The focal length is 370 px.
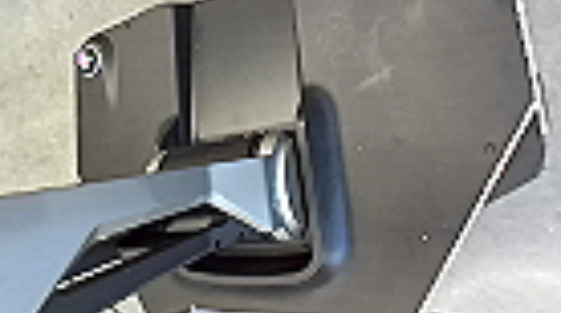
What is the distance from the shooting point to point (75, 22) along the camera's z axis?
0.979 m

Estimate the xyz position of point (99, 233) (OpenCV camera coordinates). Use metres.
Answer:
(-0.097, 0.041, 0.191)

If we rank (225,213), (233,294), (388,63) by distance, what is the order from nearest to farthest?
(225,213), (388,63), (233,294)

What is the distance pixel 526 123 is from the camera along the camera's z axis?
35.5 centimetres

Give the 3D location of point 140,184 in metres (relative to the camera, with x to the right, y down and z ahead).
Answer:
(-0.087, 0.018, 0.223)

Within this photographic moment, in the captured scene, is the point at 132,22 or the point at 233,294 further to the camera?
the point at 132,22

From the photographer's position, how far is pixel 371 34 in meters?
0.420

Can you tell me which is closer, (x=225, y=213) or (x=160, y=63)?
(x=225, y=213)

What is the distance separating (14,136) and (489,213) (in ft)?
4.265

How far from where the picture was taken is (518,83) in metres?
0.361

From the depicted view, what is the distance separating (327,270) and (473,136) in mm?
202

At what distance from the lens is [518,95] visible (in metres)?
0.360

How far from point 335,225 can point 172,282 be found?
0.255m

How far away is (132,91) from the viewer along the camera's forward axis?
0.573 metres

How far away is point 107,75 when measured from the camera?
59.3 cm

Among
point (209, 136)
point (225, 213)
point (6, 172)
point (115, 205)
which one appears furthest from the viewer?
point (6, 172)

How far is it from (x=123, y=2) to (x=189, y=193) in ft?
2.737

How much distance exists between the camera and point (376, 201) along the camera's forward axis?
396 millimetres

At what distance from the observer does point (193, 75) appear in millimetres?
565

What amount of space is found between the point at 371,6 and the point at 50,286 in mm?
406

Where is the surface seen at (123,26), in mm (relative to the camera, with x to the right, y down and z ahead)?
(-257, -214, 587)

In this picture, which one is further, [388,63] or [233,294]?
[233,294]

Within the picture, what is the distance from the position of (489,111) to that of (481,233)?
33.9 centimetres
